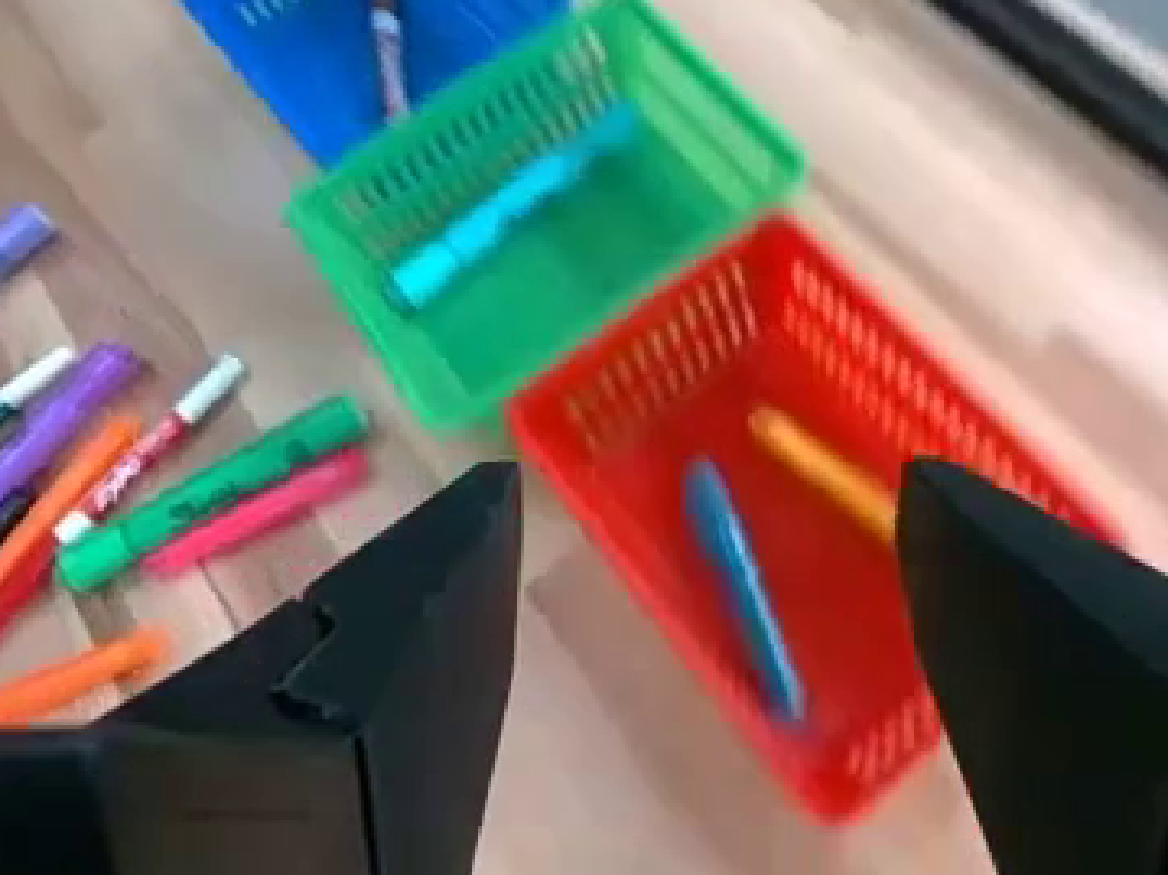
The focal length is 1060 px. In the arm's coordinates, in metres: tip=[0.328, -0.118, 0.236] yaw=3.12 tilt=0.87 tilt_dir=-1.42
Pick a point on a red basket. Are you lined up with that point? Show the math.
Red basket: at (636, 430)
Spot straight below the gripper: (815, 750)
Gap right in the picture ≈ -0.054 m
Gap up in the picture ≈ 0.108 m
Picture right, in the arm's axes = (cos(yaw), sin(yaw)) = (cos(3.12), sin(3.12)) = (-1.000, 0.022)
Picture up, in the arm's axes = (-sin(yaw), cos(yaw)) = (-0.022, -1.000)
Move = gap right · picture right + gap up · picture up = -0.054 · (-1.000, 0.022) + 0.108 · (-0.022, -1.000) = (0.052, -0.109) m
Goal = tip + move = (0.328, -0.118) + (0.052, -0.109) = (0.380, -0.227) m
Length of the move = √(0.052² + (-0.109)²) = 0.121 m
Lined up (within 0.02 m)? 0.121 ≥ 0.02, so no
